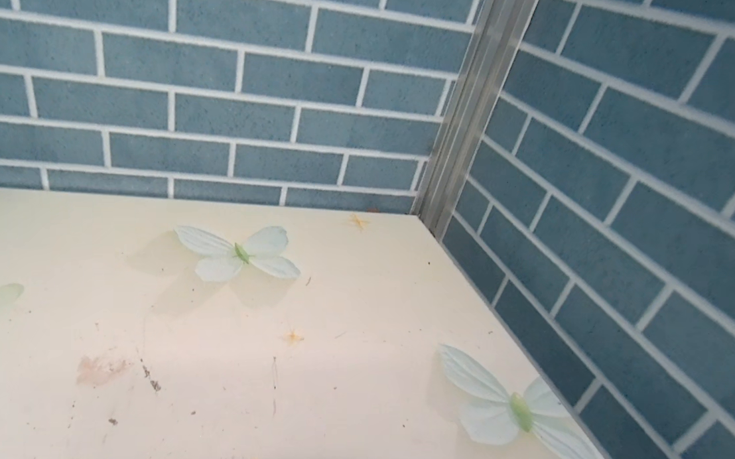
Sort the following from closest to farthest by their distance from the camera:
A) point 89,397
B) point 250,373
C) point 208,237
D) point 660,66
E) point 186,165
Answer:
point 89,397 → point 250,373 → point 660,66 → point 208,237 → point 186,165

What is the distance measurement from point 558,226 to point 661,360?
129 millimetres

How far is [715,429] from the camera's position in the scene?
0.989 feet

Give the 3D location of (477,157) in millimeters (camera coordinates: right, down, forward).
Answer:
(110, -67, 530)

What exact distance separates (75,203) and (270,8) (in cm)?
24.4

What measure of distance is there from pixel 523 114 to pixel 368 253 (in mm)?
186

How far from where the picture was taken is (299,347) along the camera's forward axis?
316mm

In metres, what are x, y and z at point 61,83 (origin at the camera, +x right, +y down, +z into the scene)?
(-0.277, -0.125, 0.377)

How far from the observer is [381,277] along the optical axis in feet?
1.396

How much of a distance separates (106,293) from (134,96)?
190mm

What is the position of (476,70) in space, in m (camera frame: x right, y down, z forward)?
(0.097, -0.138, 0.488)

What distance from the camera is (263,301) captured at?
347 mm

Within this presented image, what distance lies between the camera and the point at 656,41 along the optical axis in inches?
14.73

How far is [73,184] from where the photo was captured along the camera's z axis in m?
0.417

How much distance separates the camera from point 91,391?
9.06 inches

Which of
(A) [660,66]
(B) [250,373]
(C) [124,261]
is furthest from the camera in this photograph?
(A) [660,66]

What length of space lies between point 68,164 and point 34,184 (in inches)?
1.67

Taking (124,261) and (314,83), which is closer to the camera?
(124,261)

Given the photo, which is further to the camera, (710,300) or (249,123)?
(249,123)

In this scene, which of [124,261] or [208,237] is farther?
[208,237]

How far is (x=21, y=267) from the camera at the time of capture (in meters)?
0.296

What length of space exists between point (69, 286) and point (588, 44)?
1.457ft

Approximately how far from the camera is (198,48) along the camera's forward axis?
40.2 centimetres
